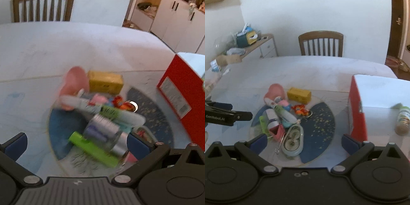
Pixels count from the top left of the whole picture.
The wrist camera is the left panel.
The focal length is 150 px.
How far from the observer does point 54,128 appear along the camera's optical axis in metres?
0.24

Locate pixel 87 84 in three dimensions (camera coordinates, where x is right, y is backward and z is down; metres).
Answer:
(-0.028, -0.290, -0.035)

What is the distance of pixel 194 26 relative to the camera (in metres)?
1.72

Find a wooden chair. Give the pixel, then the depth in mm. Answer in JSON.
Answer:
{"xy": [43, 8], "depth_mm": 949}

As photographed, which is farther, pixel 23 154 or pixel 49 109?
pixel 49 109

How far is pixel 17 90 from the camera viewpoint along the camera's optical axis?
0.875ft

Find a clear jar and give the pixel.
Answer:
(106, 132)

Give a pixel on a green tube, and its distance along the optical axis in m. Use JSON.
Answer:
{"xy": [92, 149], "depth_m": 0.224}

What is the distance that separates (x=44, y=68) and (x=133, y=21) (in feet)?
10.12

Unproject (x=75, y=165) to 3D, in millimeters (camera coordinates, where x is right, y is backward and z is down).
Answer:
(-38, -214, 93)

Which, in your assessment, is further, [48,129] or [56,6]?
[56,6]

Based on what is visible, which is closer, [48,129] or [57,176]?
[57,176]

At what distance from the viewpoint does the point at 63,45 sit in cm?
40.7

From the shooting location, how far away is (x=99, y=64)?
38.9 cm

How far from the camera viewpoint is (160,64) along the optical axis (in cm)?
49.2

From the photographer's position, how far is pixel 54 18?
106.5cm

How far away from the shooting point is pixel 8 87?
266 mm

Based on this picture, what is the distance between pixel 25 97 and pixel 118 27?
0.51 meters

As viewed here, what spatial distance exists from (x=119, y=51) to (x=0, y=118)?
15.10 inches

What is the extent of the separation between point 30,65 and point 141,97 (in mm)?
265
